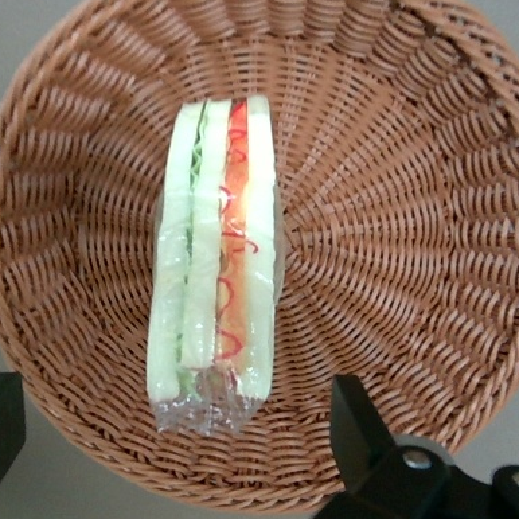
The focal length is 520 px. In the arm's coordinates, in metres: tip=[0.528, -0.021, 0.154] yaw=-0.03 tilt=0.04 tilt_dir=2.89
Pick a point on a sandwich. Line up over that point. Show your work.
Sandwich: pixel (214, 261)
Spot straight below the gripper: (189, 344)
Gap right in the image: about 0.009 m
Gap up in the image: about 0.025 m
Image right, in the arm's axes = (cos(yaw), sin(yaw)) = (cos(-0.03), sin(-0.03)) = (1.000, -0.030)
Image up, in the arm's axes = (-sin(yaw), cos(yaw)) = (0.030, 1.000)
Move = gap right * image right + gap up * image up = 0.009 * (1.000, -0.030) + 0.025 * (0.030, 1.000) = (0.010, 0.025) m
Target = tip + move = (0.528, -0.021) + (0.010, 0.025) = (0.538, 0.004) m
Distance to move = sqrt(0.010^2 + 0.025^2) = 0.027 m
Already lined up (within 0.02 m)? 0.027 >= 0.02, so no
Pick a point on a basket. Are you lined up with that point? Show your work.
Basket: pixel (418, 222)
Spot straight below the gripper: (189, 344)
Gap right in the image: about 0.119 m
Gap up in the image: about 0.026 m
Image right, in the arm's axes = (cos(yaw), sin(yaw)) = (cos(-0.03), sin(-0.03)) = (1.000, -0.030)
Image up, in the arm's axes = (-sin(yaw), cos(yaw)) = (0.030, 1.000)
Move = gap right * image right + gap up * image up = 0.119 * (1.000, -0.030) + 0.026 * (0.030, 1.000) = (0.120, 0.022) m
Target = tip + move = (0.528, -0.021) + (0.120, 0.022) = (0.648, 0.001) m
Distance to move = sqrt(0.120^2 + 0.022^2) = 0.122 m
Lined up (within 0.02 m)? 0.122 >= 0.02, so no
